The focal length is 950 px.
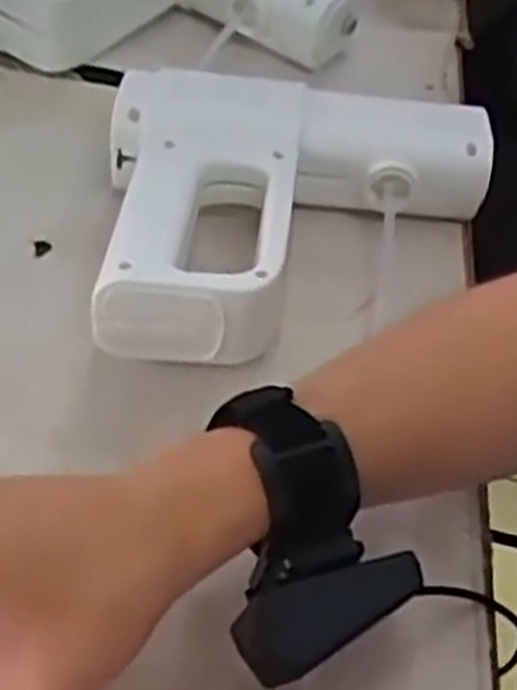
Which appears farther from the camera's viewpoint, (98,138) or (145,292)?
(98,138)

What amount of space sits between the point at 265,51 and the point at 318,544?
1.330 feet

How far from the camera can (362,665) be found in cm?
37.6

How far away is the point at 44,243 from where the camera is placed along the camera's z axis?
0.51 m

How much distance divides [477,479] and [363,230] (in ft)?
0.65

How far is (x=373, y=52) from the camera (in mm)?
663

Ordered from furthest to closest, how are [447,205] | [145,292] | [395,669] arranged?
[447,205] > [145,292] > [395,669]

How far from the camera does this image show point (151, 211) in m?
0.50

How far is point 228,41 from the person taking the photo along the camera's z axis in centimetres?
65.1

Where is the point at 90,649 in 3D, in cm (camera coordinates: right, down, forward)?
(-5.0, 9.1, 28.6)

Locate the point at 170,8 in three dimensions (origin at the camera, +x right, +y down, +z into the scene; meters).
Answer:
(-0.060, -0.230, 0.651)

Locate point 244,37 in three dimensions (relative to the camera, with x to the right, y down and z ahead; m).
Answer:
(-0.009, -0.208, 0.643)

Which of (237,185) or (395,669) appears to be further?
(237,185)

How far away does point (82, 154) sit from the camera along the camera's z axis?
1.824 feet

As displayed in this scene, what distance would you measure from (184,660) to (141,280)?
0.532ft

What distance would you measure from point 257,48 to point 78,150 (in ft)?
0.53

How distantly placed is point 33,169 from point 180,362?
0.17 metres

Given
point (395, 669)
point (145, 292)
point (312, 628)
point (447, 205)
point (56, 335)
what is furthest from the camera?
point (447, 205)

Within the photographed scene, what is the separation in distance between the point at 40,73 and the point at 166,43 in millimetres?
99

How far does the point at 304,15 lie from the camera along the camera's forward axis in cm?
60.8

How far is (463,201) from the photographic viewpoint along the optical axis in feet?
1.77

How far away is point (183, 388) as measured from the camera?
0.46 meters

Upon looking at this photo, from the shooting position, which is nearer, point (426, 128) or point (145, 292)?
point (145, 292)
